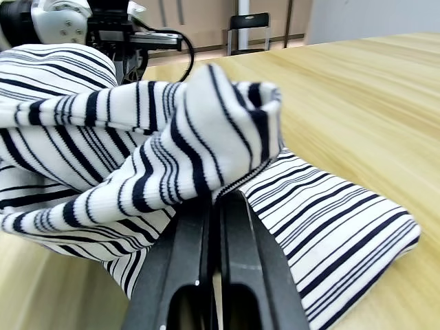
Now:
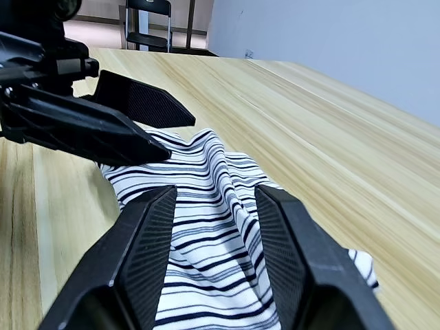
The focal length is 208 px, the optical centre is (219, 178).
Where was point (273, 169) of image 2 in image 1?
[411, 119]
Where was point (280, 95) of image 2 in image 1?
[408, 61]
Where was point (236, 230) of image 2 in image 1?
moved
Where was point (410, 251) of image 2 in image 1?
out of view
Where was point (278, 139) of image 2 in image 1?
[412, 96]
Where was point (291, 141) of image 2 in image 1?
[430, 97]
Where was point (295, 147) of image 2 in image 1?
[436, 101]
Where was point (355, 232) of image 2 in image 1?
out of view
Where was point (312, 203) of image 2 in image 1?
out of view
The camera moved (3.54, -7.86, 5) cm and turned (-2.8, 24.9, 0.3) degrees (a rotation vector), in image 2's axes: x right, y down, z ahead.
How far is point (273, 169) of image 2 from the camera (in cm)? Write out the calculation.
In image 1: (411, 119)
Lens distortion: small
Without the rotation = (411, 119) rotated by (2.8, -24.9, -0.3) degrees = (287, 122)
Disparity in y = 122 - 169 = -47 px
Pixels from centre = 122 - 178 = -56 px
Depth = (focal length × move down - pixels from centre × move ahead) / disparity = (208 × (-7.86) - (-56) × 5) / (-47) = (-1634.88 - (-280)) / (-47) = -1354.88 / (-47) = 28.8 cm
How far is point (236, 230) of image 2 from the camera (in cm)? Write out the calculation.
In image 1: it moved, so can't triangulate
Depth ≈ 19.2 cm
